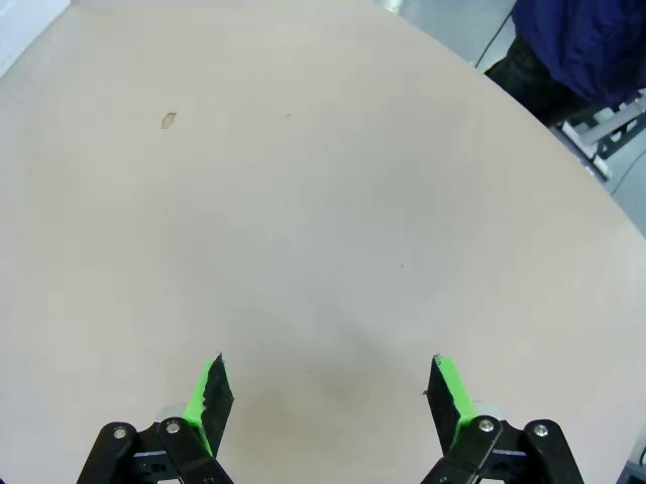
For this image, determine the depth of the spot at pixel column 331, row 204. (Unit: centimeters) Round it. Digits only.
26
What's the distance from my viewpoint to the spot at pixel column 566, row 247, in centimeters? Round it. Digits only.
29
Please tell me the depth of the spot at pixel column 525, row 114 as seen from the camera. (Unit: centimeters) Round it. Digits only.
31
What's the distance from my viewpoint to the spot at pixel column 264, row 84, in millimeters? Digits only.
275
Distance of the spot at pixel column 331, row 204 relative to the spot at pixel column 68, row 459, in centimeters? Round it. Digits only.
29
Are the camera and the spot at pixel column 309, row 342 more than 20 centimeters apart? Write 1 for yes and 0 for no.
1
